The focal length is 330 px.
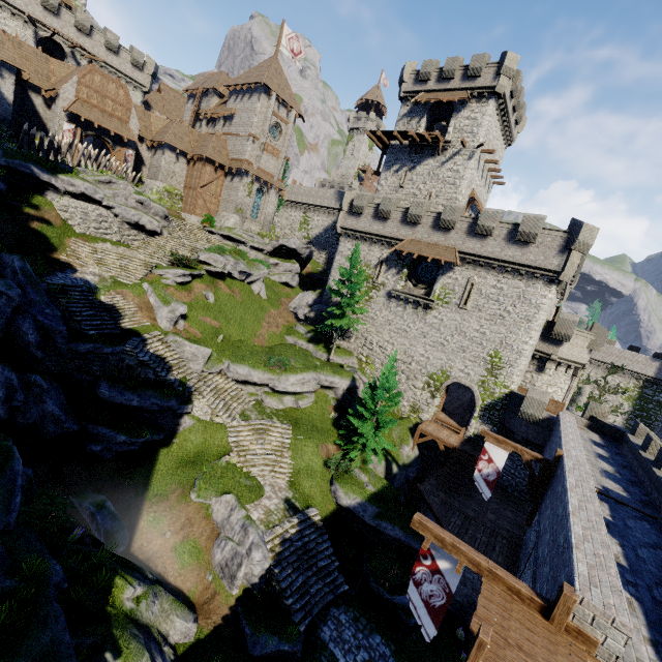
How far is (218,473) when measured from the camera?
61.2 ft

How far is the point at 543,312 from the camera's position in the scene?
80.2ft

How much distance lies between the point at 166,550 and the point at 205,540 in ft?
5.86

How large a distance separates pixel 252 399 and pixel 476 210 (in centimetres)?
3234

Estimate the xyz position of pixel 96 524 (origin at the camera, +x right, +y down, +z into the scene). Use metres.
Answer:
(-10.20, 8.45, 14.41)

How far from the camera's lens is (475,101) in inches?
1268

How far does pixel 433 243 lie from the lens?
93.2 ft

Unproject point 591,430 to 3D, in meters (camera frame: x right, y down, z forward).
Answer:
(19.50, 7.48, 24.81)

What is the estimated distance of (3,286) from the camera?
15.7 meters

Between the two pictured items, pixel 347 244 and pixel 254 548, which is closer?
pixel 254 548

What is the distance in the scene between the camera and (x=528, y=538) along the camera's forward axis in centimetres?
1797

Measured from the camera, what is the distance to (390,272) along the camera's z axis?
3109 cm

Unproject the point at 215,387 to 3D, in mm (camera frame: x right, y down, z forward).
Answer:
(-8112, 3965, 23281)

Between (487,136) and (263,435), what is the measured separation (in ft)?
115

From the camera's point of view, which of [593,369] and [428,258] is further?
[593,369]

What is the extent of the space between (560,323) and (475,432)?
11184 millimetres

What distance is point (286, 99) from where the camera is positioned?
38594 mm

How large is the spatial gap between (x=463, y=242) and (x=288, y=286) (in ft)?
69.4

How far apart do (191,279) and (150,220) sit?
686 centimetres

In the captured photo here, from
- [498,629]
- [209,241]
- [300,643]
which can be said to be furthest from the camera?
[209,241]

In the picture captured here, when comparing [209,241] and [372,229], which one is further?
[209,241]

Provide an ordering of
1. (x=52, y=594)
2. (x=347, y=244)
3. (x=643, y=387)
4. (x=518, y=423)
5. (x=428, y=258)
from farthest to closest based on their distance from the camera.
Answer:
(x=643, y=387)
(x=347, y=244)
(x=428, y=258)
(x=518, y=423)
(x=52, y=594)

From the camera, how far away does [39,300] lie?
17.3 metres
